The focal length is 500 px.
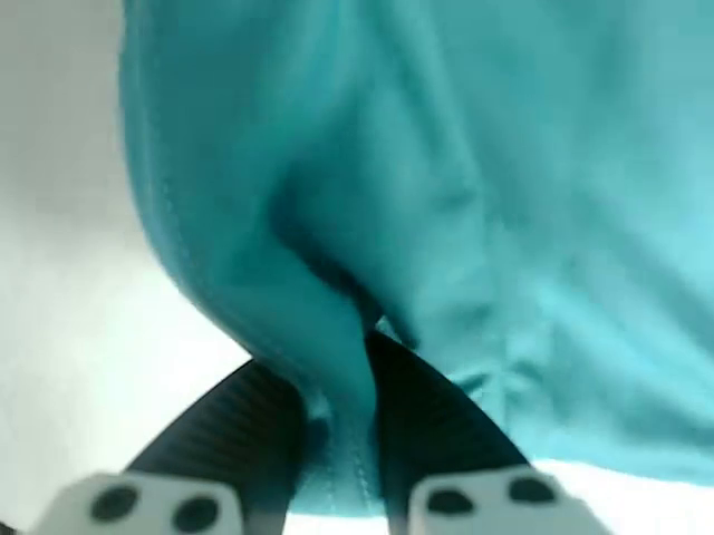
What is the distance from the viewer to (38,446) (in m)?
0.156

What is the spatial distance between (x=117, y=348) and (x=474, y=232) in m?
0.099

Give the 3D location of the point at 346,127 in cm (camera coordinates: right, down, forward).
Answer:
(-0.5, -3.1, 11.1)

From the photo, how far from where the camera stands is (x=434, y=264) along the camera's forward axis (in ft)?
0.407

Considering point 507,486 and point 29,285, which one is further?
point 29,285

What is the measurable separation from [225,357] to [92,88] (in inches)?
2.82

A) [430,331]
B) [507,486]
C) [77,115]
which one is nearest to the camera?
[507,486]

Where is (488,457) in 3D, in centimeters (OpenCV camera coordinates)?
(2.1, 3.3, 8.7)

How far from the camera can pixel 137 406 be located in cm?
14.6

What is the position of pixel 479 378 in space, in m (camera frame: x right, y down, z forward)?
(0.030, 0.030, 0.136)

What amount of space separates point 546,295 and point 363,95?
66 mm

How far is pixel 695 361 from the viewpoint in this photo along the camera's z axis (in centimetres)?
12.9

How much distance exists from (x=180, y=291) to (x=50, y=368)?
5.0cm

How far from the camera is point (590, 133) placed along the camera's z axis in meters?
0.109

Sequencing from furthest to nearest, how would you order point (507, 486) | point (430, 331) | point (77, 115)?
point (430, 331), point (77, 115), point (507, 486)

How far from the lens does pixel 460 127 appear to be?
0.362 feet

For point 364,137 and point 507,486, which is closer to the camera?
point 507,486

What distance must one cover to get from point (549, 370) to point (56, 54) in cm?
13.6

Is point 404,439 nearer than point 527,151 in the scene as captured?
Yes

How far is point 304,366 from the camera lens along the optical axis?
0.368ft

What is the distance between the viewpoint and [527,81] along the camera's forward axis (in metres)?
0.105

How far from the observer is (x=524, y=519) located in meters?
0.071

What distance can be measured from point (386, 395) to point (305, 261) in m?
0.038
